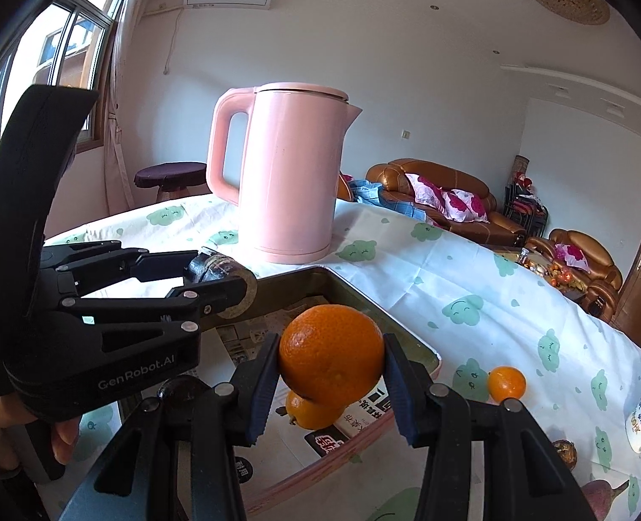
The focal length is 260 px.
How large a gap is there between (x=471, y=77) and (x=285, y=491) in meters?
3.981

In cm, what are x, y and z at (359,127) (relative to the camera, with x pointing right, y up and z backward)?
(38.3, 135.9, -237.2)

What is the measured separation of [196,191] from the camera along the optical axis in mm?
1828

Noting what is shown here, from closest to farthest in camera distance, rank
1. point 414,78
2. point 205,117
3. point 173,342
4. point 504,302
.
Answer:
point 173,342, point 504,302, point 205,117, point 414,78

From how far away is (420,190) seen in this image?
7.335ft

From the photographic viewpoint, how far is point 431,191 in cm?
221.7

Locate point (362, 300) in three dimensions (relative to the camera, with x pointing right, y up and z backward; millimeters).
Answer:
(36, -35, -220)

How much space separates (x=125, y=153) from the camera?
1.701 m

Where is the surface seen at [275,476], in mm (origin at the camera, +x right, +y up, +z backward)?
(-28, -126, -111)

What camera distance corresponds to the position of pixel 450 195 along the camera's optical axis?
2.414 metres

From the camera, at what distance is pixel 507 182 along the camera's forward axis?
3.381m

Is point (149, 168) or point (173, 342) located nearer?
point (173, 342)

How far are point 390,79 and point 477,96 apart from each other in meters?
1.463

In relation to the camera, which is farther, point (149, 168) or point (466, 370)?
point (149, 168)

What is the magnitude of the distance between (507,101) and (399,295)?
4.441 meters

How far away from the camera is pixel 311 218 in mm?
325

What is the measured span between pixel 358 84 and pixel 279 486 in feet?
9.171

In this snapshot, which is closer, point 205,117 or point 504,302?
point 504,302

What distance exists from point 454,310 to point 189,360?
0.304m

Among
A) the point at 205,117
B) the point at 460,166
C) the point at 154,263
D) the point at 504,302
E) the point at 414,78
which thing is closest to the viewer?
the point at 154,263

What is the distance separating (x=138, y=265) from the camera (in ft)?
0.434

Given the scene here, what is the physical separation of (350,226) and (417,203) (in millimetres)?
1919

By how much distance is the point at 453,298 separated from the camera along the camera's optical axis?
308 mm
